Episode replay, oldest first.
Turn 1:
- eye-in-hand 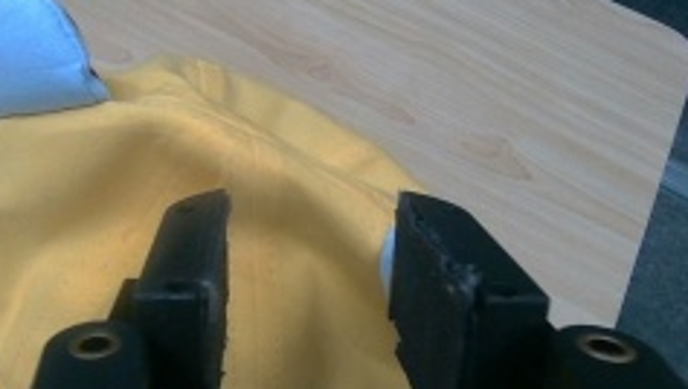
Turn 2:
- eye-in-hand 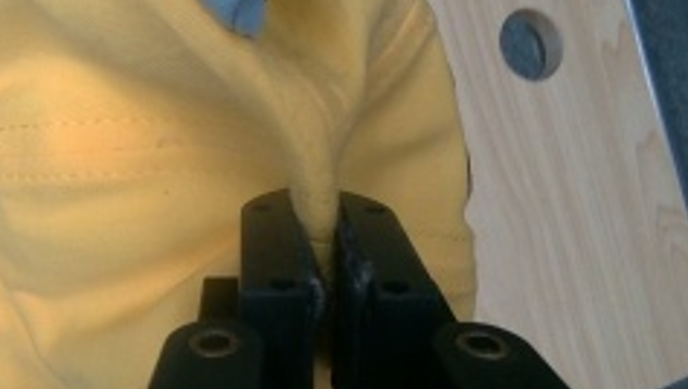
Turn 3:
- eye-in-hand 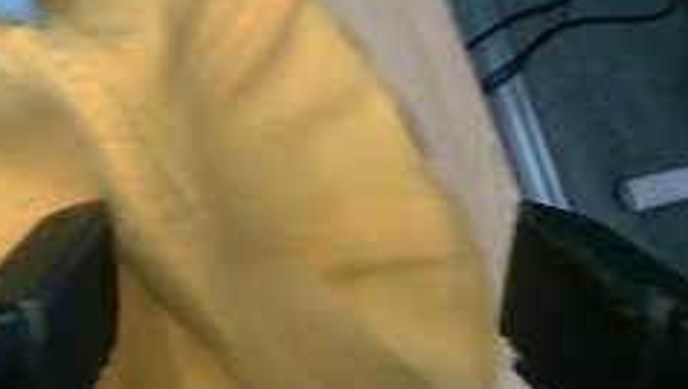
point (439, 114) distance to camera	50.7 centimetres
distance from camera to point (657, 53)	164.8 centimetres
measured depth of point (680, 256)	148.6 centimetres
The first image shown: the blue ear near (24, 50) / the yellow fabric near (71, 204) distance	3.5 centimetres
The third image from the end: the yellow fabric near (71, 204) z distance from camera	13.3 centimetres
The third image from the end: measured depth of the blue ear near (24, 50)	12.9 centimetres
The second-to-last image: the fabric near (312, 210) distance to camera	10.7 centimetres
